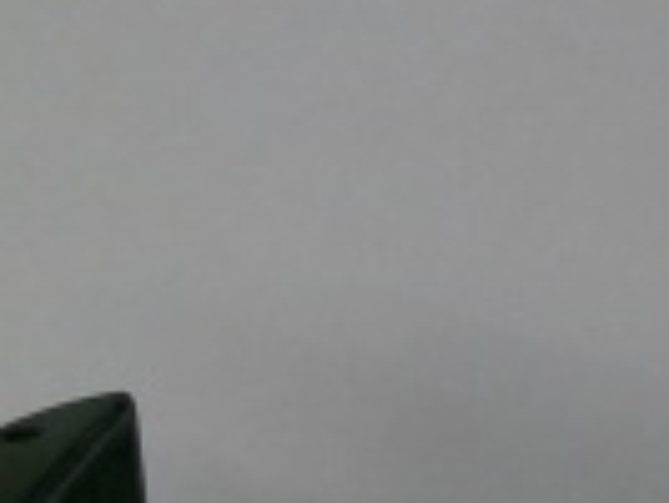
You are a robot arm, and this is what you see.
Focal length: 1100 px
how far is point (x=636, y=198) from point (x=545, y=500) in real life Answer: About 5 centimeters.
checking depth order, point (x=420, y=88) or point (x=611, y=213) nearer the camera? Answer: Point (x=611, y=213).
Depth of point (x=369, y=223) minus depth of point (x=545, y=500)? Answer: About 3 centimeters.
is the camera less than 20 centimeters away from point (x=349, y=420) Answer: Yes.
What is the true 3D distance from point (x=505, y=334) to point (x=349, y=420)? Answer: About 2 centimeters.
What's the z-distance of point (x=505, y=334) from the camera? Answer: About 14 centimeters.
